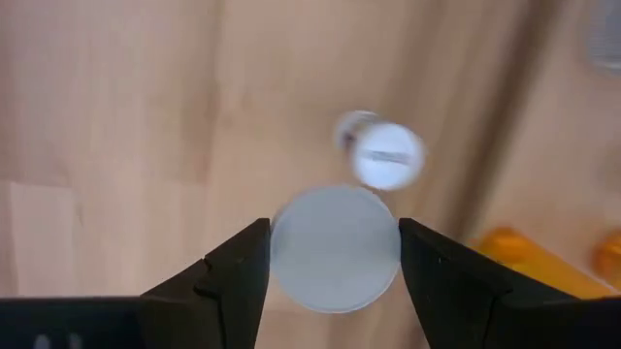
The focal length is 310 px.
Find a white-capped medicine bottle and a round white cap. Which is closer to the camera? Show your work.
White-capped medicine bottle: at (388, 157), depth ≈ 15.7 cm
Round white cap: at (282, 241), depth ≈ 10.4 cm
Comparison: 10.4 < 15.7
Closer to the camera: round white cap
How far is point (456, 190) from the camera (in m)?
0.238
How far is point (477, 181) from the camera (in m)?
0.238
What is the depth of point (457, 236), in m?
0.252
